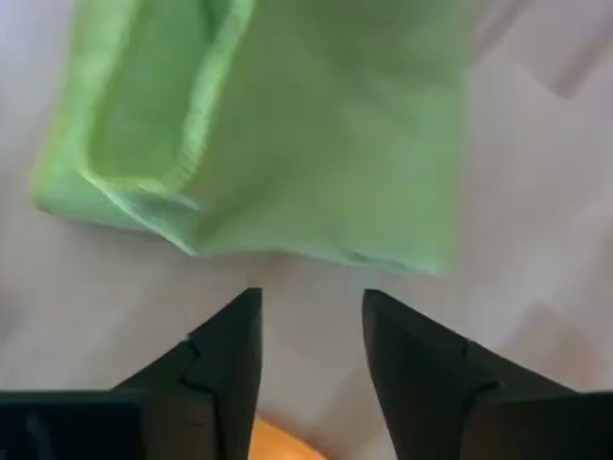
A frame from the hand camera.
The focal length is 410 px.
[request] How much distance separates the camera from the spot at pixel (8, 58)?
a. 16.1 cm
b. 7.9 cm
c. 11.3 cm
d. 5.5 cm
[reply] a.
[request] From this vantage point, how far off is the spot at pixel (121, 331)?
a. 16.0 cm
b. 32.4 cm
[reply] a.
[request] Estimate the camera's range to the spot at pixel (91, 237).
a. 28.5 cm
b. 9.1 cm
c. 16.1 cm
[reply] c.
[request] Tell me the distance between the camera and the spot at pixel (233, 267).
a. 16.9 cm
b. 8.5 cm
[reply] a.
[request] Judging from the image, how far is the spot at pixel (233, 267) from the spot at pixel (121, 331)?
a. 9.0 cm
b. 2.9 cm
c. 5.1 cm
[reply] c.
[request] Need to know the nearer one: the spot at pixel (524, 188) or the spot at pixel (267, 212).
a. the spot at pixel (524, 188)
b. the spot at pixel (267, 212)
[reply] b.
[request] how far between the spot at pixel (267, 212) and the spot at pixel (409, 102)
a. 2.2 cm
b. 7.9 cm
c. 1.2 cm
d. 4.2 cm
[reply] b.
